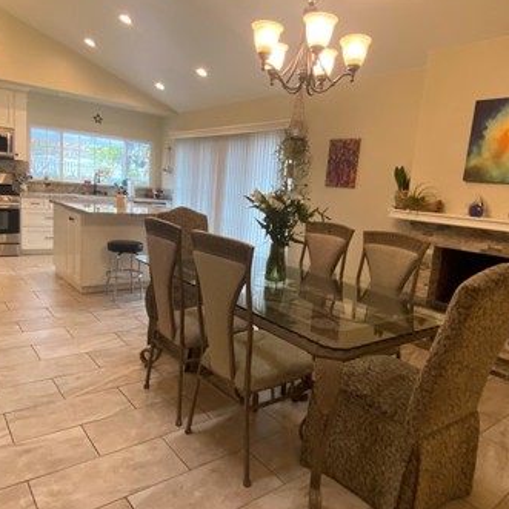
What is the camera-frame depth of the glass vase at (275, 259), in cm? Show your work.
Edges: (278, 243), (275, 282)
True span parallel to the image plane ~ 24.9 cm
Apparent span = sqrt((278 - 275)**2 + (282 - 243)**2) = 39 px
Focal length ~ 430 px
Distance = focal length * true span / apparent span = 430 * 24.9 / 39 = 274.5 cm
